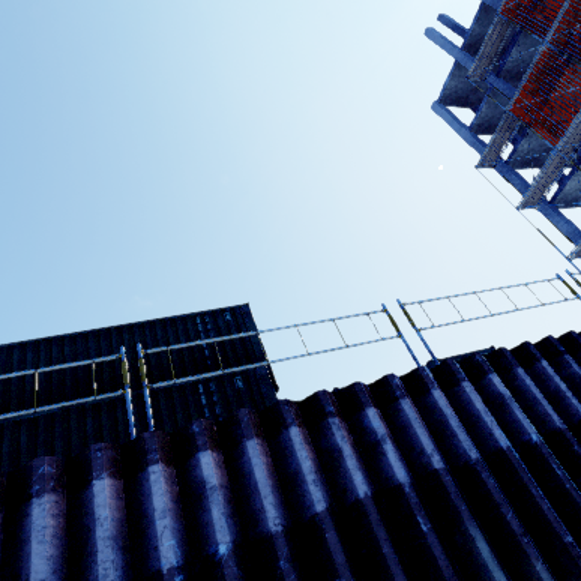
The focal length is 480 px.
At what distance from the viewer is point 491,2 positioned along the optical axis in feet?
90.6

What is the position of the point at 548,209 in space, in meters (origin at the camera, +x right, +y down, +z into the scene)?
(14.91, -4.80, 26.93)

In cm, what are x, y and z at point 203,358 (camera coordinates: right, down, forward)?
(-207, 151, 1198)

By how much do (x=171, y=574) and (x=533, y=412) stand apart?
483 centimetres

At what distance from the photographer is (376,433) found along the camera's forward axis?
588cm

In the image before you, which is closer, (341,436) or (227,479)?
(227,479)

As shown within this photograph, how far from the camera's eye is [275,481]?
539 centimetres

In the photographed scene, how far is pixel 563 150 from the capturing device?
23973 mm

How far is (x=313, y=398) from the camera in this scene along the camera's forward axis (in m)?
6.05

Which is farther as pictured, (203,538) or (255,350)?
(255,350)

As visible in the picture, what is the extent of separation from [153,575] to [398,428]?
301 cm

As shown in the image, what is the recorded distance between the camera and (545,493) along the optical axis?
6.02 m

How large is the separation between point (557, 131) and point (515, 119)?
12.7 ft

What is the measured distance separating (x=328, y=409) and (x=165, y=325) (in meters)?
7.34

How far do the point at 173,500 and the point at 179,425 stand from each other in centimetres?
443

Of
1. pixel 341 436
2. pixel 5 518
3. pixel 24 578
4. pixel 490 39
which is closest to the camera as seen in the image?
pixel 24 578

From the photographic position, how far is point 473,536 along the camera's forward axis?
5366 mm

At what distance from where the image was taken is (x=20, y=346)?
1130 cm

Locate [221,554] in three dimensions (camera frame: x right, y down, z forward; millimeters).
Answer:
(-612, 2313, 4773)

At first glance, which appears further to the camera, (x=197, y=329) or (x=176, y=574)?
(x=197, y=329)

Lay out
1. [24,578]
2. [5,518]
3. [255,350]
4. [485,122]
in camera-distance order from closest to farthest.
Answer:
[24,578] < [5,518] < [255,350] < [485,122]

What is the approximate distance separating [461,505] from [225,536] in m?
2.53

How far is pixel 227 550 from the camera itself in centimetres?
480
